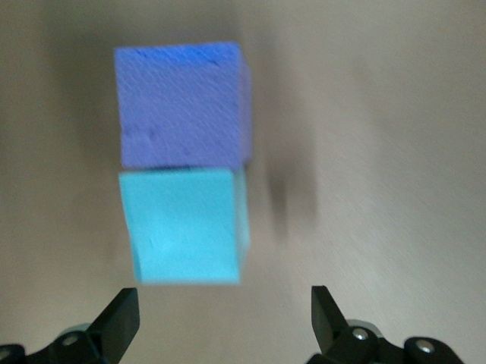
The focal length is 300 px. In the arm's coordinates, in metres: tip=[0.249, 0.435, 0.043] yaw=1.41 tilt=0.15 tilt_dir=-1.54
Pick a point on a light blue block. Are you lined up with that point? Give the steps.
Light blue block: pixel (186, 223)
Where the gripper would land: (238, 258)
Error right in the image ≈ -0.018 m
Error up in the image ≈ 0.040 m
Image right, in the arm's axes = (cos(yaw), sin(yaw)) = (cos(1.41), sin(1.41)) = (0.160, 0.987)
Image up, in the arm's axes = (-sin(yaw), cos(yaw)) = (-0.987, 0.160)
Move = error right · image right + error up · image up = -0.018 · (0.160, 0.987) + 0.040 · (-0.987, 0.160) = (-0.042, -0.011) m
Target = tip + move = (0.249, 0.435) + (-0.042, -0.011) = (0.207, 0.424) m
Length of the move = √((-0.042)² + (-0.011)²) = 0.043 m
Lined up (within 0.02 m)? 0.043 ≥ 0.02, so no
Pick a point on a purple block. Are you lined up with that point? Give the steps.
Purple block: pixel (183, 105)
Where the gripper would land: (238, 258)
Error right in the image ≈ -0.016 m
Error up in the image ≈ 0.100 m
Image right, in the arm's axes = (cos(yaw), sin(yaw)) = (cos(1.41), sin(1.41)) = (0.160, 0.987)
Image up, in the arm's axes = (-sin(yaw), cos(yaw)) = (-0.987, 0.160)
Move = error right · image right + error up · image up = -0.016 · (0.160, 0.987) + 0.100 · (-0.987, 0.160) = (-0.101, 0.000) m
Target = tip + move = (0.249, 0.435) + (-0.101, 0.000) = (0.148, 0.435) m
Length of the move = √((-0.101)² + 0.000²) = 0.101 m
Lined up (within 0.02 m)? 0.101 ≥ 0.02, so no
